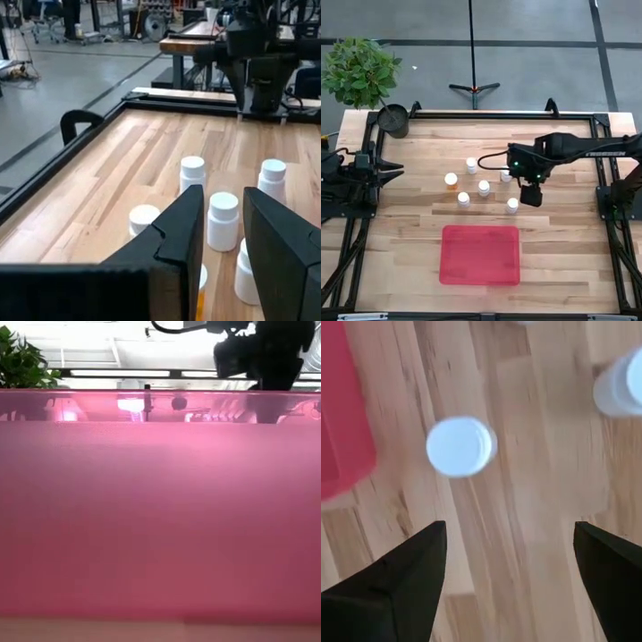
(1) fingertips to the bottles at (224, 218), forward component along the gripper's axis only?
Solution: 23.6 centimeters.
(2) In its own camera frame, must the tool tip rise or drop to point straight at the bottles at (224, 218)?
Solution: Down.
